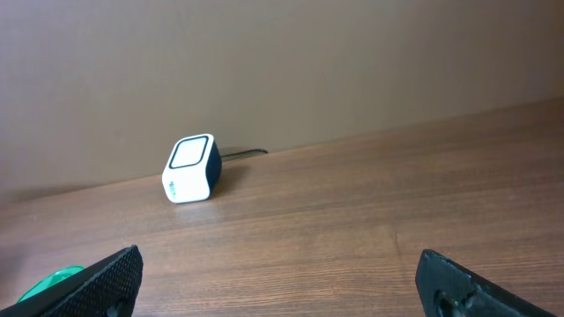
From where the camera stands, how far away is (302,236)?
0.375m

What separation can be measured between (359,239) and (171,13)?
1.671 ft

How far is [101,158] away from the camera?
0.694 meters

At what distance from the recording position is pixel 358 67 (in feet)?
1.798

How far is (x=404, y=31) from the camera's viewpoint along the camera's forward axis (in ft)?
1.680

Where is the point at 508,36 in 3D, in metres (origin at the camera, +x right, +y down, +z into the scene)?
(0.405, -0.214, 0.502)

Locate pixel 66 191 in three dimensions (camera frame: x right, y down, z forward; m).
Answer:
(-0.564, 0.090, 0.750)

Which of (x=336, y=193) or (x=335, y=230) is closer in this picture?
(x=335, y=230)

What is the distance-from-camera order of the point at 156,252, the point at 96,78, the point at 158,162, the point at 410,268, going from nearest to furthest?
the point at 410,268 < the point at 156,252 < the point at 96,78 < the point at 158,162

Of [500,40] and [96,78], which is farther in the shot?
[96,78]

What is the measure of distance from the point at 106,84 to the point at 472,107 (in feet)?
2.490

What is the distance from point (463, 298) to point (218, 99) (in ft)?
1.904

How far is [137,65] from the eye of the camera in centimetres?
58.1

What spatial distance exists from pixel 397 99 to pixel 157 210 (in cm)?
51.4

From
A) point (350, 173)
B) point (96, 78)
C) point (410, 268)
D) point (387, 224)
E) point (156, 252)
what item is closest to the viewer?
point (410, 268)

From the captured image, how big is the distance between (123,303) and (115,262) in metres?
0.015

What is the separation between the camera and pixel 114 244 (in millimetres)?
469

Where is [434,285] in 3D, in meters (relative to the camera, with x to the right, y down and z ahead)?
(0.046, 0.038, 0.084)

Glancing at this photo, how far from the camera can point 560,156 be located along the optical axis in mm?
390

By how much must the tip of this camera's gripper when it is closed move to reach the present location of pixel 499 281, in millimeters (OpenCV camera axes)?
(199, 78, 162)

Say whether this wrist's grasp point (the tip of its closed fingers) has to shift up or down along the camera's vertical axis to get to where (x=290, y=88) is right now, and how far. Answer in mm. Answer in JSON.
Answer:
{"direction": "up", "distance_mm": 174}

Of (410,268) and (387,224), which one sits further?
(387,224)

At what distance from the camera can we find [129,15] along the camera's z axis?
537 mm

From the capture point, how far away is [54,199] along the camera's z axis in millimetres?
722

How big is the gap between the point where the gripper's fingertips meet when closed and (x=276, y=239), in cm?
29.9

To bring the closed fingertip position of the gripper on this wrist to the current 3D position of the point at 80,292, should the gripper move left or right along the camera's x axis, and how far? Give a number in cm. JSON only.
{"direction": "left", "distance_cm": 4.7}

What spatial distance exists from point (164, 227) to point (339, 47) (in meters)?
0.448
